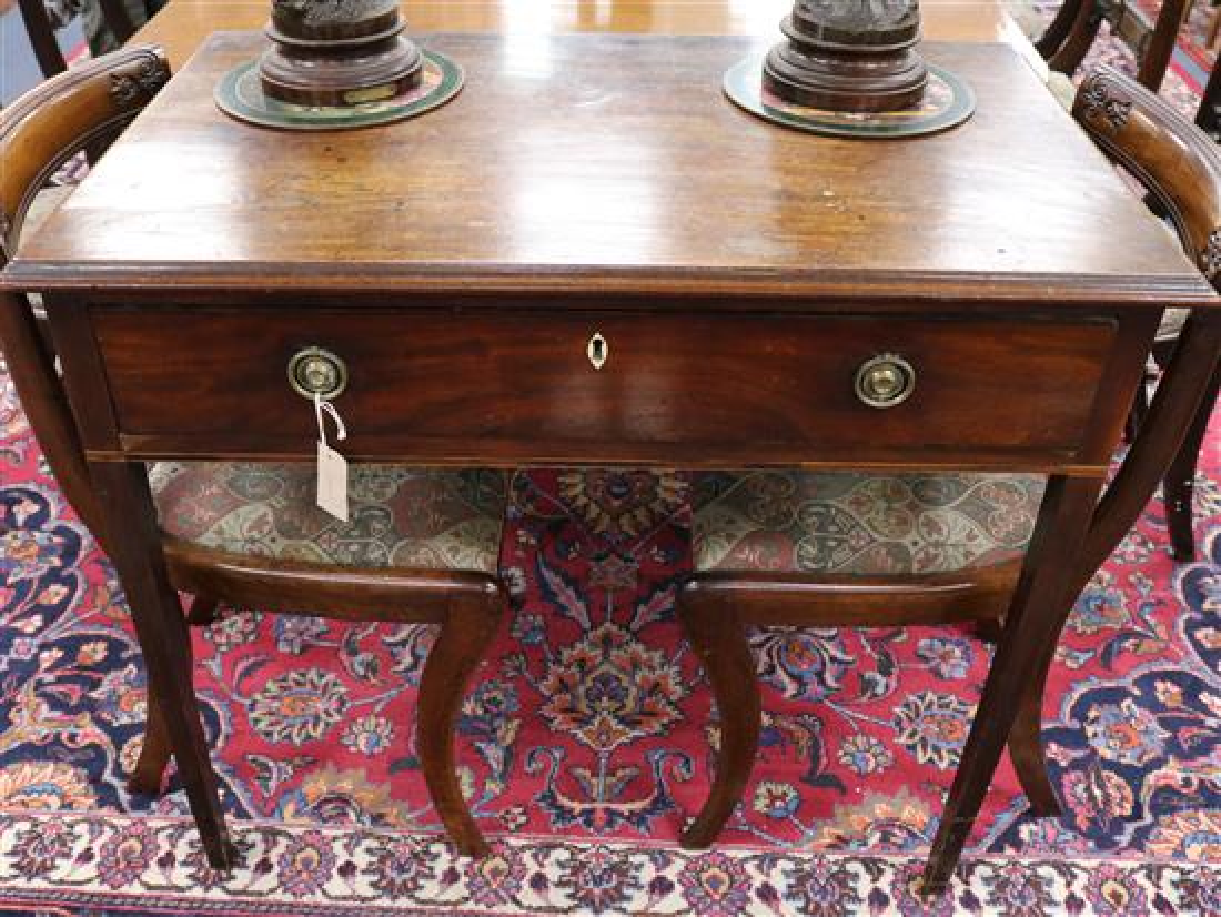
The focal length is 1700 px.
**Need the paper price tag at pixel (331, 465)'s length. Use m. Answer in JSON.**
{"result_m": 0.10}

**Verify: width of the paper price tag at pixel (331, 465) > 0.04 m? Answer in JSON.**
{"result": false}

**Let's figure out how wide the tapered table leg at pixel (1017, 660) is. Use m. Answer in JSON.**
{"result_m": 0.04}

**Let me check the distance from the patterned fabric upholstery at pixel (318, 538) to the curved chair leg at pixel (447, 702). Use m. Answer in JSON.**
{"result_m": 0.20}

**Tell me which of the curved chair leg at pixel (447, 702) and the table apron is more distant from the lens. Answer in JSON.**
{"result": "curved chair leg"}

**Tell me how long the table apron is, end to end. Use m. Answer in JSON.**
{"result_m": 0.85}

